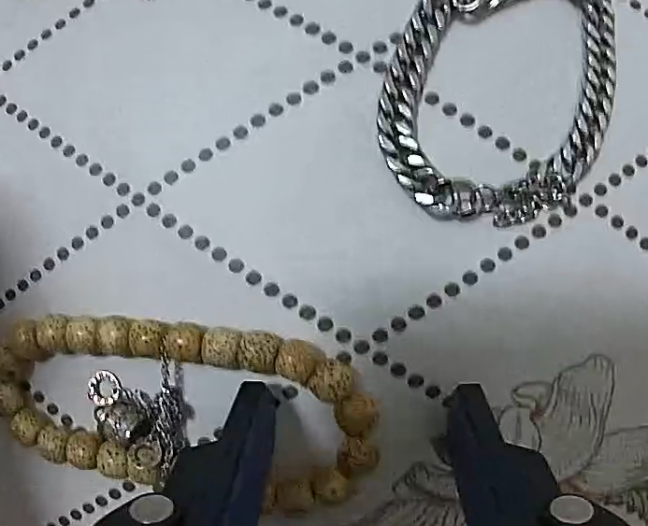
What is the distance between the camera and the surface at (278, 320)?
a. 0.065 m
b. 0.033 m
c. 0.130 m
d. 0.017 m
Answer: c
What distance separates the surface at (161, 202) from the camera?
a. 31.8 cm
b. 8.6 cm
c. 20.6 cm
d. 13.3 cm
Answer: d
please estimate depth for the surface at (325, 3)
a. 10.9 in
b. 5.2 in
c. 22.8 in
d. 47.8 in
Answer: b
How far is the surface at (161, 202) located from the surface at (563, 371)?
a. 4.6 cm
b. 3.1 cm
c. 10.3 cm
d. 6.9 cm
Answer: c
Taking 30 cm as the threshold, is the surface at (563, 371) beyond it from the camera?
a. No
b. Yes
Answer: a
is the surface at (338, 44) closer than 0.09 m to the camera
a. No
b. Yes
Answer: a
